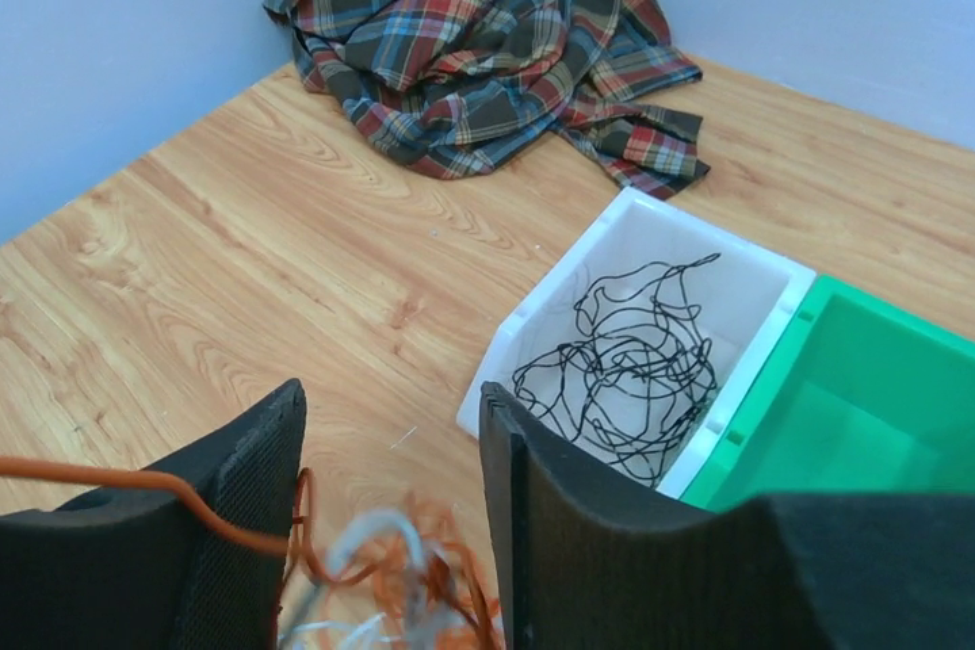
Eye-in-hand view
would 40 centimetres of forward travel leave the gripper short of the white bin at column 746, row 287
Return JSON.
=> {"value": false}
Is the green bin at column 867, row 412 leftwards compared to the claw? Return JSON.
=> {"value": false}
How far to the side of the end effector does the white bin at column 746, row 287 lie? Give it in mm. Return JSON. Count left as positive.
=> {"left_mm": -202}
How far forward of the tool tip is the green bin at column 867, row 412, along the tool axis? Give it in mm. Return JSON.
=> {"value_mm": 106}
